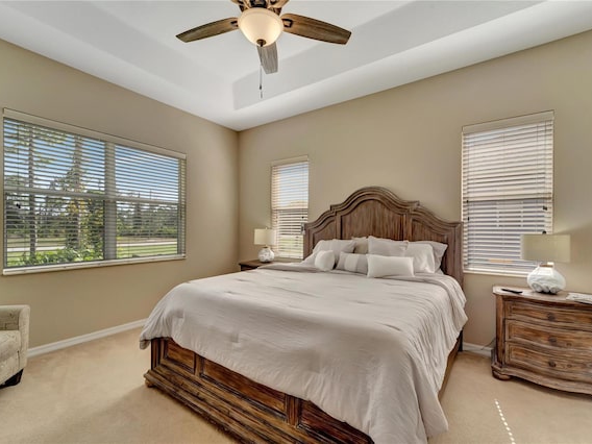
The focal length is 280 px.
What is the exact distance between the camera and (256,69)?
3.74m

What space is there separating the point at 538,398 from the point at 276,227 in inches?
142

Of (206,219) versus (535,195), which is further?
(206,219)

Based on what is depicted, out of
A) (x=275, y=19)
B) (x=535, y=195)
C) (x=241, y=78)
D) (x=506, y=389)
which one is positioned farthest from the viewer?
(x=241, y=78)

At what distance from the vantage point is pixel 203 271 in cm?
458

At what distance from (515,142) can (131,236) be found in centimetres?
453

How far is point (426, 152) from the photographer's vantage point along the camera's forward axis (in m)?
3.21

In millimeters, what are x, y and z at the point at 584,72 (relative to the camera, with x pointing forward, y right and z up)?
(2388, 2567, 1330)

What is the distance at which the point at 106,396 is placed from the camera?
2.17 metres

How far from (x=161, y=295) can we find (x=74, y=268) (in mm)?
1113

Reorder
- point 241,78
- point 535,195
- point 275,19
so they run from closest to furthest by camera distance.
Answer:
point 275,19
point 535,195
point 241,78

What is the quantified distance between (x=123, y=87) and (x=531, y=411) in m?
5.11

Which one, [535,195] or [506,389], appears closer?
[506,389]

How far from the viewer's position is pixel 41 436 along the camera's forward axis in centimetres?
178

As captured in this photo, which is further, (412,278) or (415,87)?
(415,87)

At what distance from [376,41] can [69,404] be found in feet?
13.3

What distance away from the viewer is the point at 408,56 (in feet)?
9.15

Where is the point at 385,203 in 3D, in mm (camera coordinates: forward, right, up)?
(3407, 1103, 224)

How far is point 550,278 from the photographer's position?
2.25m

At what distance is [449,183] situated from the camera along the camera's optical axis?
9.99ft

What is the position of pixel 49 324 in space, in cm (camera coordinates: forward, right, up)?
(299, -252, -105)

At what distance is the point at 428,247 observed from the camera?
288 centimetres

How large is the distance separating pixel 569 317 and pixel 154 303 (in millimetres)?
4460
